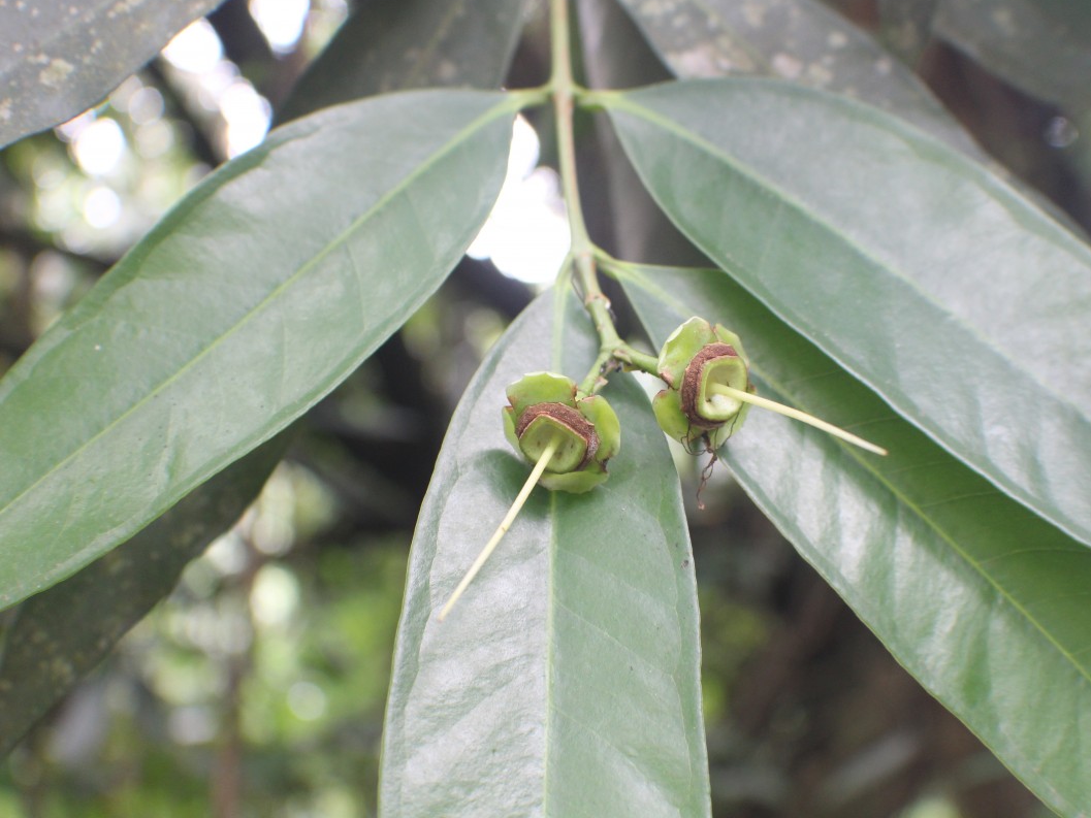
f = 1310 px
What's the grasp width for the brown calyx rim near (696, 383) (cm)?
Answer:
1.2 cm
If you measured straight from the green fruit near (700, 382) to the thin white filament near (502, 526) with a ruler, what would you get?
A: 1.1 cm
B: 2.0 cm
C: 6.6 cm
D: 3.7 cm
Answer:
D: 3.7 cm
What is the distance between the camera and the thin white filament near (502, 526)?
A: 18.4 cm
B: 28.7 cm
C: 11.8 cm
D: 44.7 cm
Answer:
A: 18.4 cm
